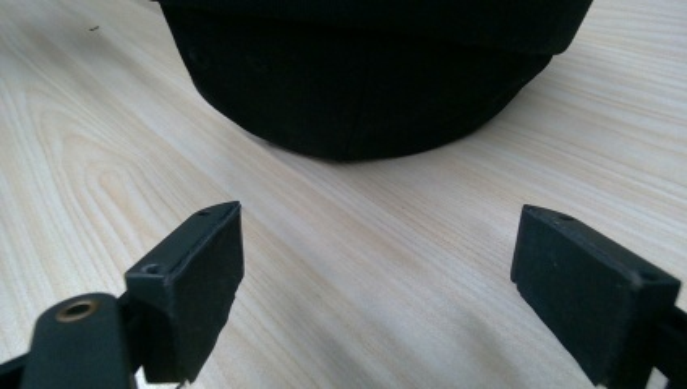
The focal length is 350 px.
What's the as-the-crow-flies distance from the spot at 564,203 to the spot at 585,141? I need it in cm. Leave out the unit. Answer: 4.1
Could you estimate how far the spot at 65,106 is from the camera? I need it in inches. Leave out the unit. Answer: 9.2
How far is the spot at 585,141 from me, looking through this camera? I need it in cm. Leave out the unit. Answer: 16.3
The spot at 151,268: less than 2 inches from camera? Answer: no
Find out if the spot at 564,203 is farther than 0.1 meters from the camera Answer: yes
